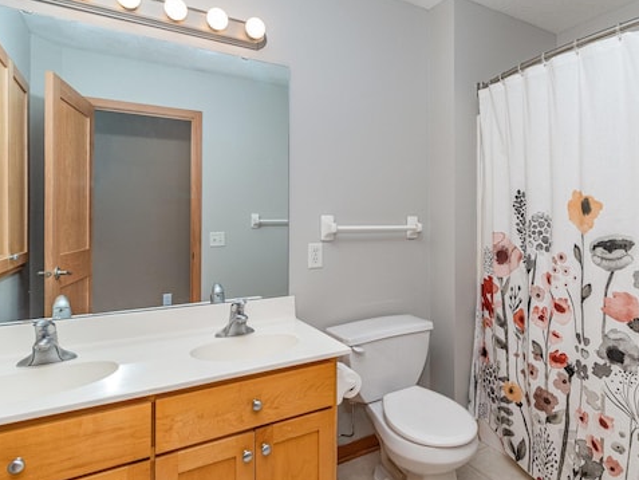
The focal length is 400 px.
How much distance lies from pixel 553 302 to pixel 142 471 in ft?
5.37

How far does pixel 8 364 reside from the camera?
1382mm

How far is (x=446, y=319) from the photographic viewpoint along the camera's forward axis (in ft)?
6.98

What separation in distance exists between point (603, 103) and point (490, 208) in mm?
700

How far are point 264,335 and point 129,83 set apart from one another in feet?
3.66

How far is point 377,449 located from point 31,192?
1.95 m

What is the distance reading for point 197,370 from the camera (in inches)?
49.8

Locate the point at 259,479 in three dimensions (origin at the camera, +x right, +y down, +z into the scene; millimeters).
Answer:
(-184, 760, 1325)

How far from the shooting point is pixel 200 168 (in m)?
1.74

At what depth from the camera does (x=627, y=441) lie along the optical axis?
1416mm

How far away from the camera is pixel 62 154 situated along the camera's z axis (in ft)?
4.98

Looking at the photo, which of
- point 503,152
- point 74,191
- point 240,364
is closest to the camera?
point 240,364

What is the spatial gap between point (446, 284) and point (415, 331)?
37 centimetres

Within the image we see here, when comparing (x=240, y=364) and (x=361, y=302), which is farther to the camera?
(x=361, y=302)

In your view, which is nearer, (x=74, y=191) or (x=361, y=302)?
(x=74, y=191)

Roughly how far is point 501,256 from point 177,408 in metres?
1.57

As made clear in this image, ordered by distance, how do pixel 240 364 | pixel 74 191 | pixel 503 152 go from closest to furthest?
pixel 240 364 < pixel 74 191 < pixel 503 152

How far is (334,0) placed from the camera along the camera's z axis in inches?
75.6

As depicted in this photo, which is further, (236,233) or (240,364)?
(236,233)

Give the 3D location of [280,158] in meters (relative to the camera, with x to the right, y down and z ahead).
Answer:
(-0.17, -0.37, 1.84)

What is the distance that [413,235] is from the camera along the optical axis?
2181 millimetres

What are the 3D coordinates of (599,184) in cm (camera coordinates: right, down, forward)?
(113, -22, 148)

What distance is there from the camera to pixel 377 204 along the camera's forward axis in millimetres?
2083
